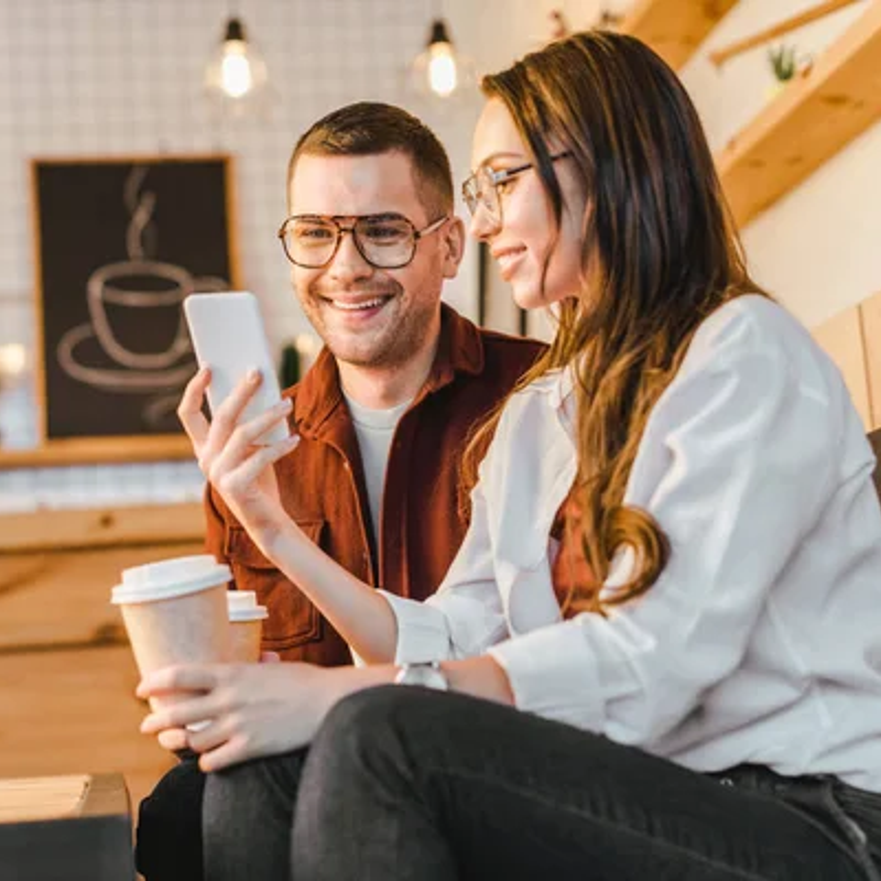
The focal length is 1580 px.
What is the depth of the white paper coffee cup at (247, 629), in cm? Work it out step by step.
Opposite edges: (246, 590), (251, 661)
Physical span ~ 6.4 cm
Span in pixels = sqrt((251 - 246)**2 + (661 - 590)**2) = 71 px
Distance = focal length * physical span / span in pixels = 1580 * 6.4 / 71 = 142.4 cm
